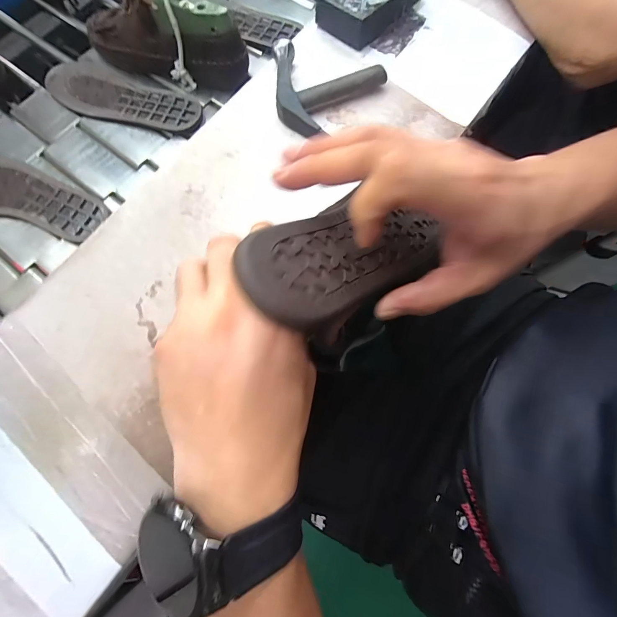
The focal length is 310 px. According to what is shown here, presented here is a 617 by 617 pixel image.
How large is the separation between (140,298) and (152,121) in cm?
27.7

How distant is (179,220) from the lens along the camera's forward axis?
1.093ft

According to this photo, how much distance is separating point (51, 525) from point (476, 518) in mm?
364

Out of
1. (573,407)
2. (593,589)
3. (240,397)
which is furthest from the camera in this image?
(573,407)

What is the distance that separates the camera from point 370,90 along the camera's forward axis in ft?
1.22

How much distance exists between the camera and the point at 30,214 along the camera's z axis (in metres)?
0.39

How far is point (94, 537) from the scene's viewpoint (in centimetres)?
25.3

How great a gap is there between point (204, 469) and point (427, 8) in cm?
59.0

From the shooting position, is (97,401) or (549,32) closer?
(97,401)

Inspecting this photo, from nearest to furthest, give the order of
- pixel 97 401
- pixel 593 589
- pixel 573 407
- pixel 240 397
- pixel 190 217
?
1. pixel 240 397
2. pixel 593 589
3. pixel 573 407
4. pixel 97 401
5. pixel 190 217

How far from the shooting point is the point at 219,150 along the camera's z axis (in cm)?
35.9

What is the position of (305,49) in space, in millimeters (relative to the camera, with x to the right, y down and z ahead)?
(-4, -326, 394)

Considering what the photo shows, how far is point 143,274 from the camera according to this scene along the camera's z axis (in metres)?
0.32

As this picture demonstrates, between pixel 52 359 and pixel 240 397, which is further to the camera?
pixel 52 359

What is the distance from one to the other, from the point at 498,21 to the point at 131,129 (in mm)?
515

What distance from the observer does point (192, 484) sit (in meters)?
0.14

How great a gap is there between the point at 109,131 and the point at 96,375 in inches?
13.97

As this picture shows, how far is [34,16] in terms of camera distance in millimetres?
677

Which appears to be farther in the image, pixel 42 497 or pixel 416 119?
pixel 416 119

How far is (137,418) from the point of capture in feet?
0.91

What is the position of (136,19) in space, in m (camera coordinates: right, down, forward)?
(-0.220, -0.370, 0.401)

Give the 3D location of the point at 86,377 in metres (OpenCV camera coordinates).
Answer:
(-0.202, 0.063, 0.285)

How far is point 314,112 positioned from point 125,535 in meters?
0.46
